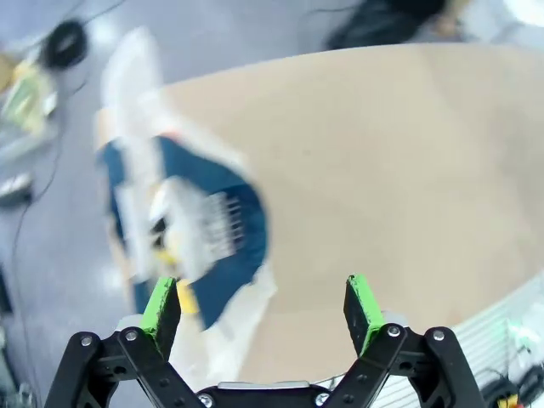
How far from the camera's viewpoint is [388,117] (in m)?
0.529

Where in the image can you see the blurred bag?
(196,230)

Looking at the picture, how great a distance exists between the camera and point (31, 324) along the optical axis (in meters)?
1.294

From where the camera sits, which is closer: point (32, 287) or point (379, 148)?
point (379, 148)

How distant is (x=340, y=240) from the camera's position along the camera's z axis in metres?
0.513

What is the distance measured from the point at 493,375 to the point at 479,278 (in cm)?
45.4

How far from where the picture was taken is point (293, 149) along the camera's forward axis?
51.7 centimetres

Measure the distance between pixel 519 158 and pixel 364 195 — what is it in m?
0.426

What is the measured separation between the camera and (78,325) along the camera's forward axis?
1.320 metres

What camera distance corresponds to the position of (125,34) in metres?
1.298

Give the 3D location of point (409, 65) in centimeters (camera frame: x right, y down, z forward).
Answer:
(27.9, -28.9, 53.7)

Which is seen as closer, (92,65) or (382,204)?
(382,204)

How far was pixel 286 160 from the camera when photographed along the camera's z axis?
1.689 feet

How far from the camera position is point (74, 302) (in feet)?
4.361

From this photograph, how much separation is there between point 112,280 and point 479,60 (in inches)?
65.43

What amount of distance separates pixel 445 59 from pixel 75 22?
177.9 centimetres

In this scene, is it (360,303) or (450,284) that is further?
(450,284)

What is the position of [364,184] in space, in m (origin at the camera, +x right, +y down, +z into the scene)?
(0.161, -0.042, 0.521)
